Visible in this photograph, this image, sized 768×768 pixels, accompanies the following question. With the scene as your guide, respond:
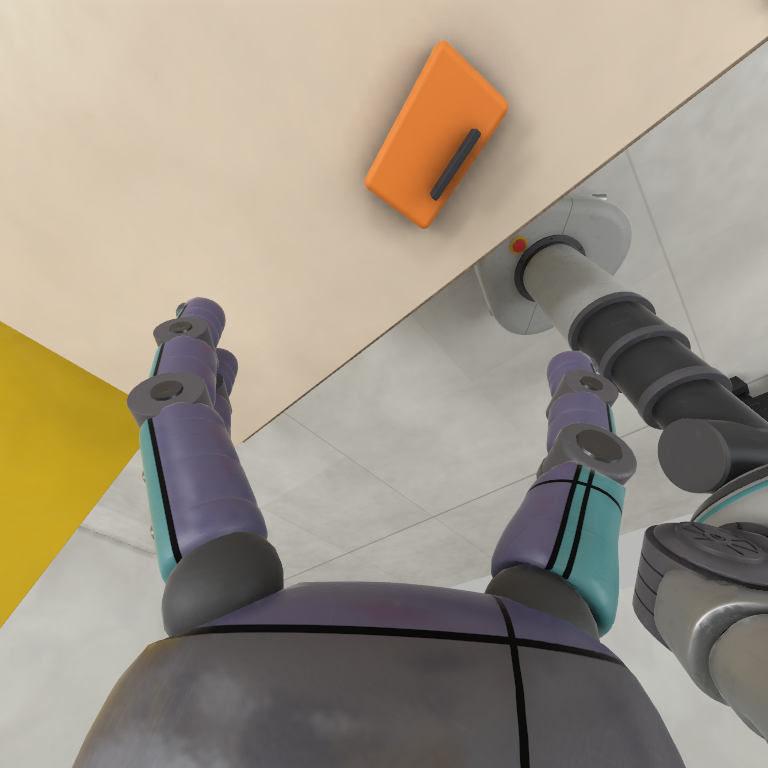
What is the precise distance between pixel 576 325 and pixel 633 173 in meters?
0.73

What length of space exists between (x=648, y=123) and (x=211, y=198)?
1.637ft

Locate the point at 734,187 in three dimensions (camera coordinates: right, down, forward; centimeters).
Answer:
(107.1, -60.0, 102.4)

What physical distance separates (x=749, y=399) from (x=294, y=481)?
87.16 inches

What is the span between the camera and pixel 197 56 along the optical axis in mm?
333

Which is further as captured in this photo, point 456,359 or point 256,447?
point 256,447

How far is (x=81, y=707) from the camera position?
197.3 centimetres

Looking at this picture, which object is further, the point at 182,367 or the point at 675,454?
the point at 675,454

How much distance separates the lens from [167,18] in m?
0.32

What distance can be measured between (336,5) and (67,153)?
1.114 ft

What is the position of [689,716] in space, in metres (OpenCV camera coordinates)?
(2.023, 2.202, 2.221)

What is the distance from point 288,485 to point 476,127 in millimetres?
2018

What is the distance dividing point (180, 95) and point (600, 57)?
1.397 feet

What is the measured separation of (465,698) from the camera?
2.6 cm

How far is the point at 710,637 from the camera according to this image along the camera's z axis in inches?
8.53

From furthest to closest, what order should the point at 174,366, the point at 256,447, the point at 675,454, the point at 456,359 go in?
1. the point at 256,447
2. the point at 456,359
3. the point at 675,454
4. the point at 174,366

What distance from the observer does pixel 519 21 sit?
0.31m

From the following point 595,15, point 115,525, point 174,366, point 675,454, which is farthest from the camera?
point 115,525

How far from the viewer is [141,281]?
479 millimetres

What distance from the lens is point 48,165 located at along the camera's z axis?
393mm

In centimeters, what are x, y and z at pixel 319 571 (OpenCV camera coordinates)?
(-53.1, 154.5, 276.3)

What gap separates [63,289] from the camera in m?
0.49

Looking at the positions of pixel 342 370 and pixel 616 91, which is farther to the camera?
pixel 342 370
